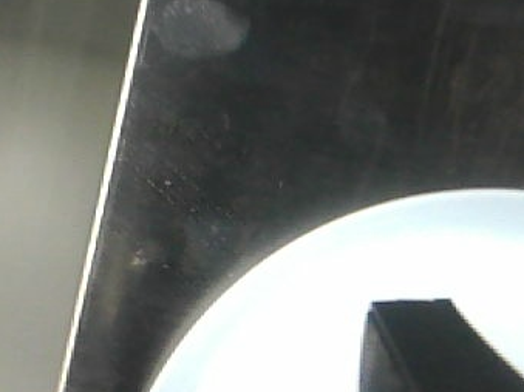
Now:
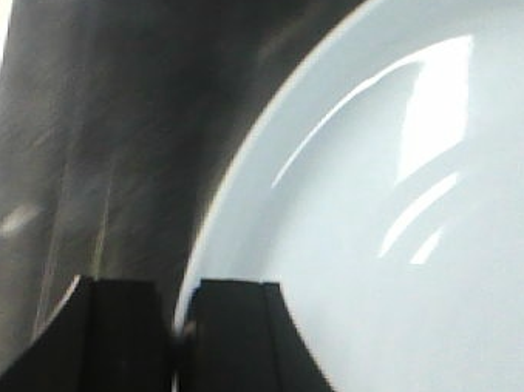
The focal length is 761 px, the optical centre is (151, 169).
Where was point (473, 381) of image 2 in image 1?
out of view
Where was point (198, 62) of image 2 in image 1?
[314, 121]
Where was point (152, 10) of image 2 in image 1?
[272, 71]
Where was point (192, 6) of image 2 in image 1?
[309, 70]
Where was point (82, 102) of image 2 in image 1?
[205, 153]
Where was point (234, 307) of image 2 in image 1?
on the gripper
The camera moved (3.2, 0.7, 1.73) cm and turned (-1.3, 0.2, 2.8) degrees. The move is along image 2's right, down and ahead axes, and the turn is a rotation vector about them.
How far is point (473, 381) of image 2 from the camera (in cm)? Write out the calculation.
Same point in image 1: out of view, so can't triangulate
Depth by eye ≈ 16.3 cm
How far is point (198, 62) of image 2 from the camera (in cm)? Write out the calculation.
Same point in image 1: (314, 121)
Lens distortion: small
Without the rotation = (314, 121) rotated by (1.3, -0.2, -2.8) degrees = (309, 96)
Parallax in x = 309 - 198 = 111 px
Pixels from centre = 309 - 151 = 158 px
Depth = (focal length × move right - pixels from centre × move ahead) / parallax = (761 × 3.2 - 158 × 1.73) / 111 = (2435.2 - 273.34) / 111 = 2161.86 / 111 = 19.5 cm
